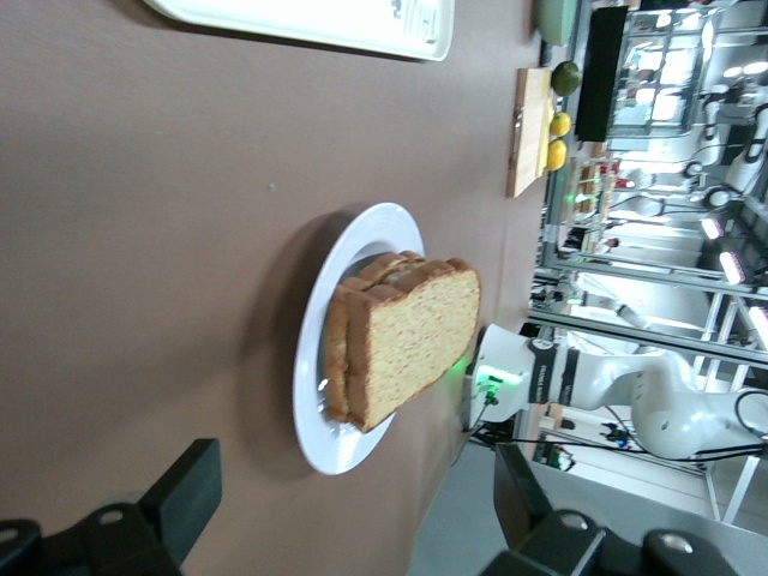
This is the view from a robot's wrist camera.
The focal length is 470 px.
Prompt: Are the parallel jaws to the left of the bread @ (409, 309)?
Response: Yes.

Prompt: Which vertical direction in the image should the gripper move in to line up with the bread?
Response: up

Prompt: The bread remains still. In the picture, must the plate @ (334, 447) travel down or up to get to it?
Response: up

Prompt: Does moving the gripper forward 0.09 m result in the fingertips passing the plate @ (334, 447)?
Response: No.

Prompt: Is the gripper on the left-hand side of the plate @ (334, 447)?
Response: No.

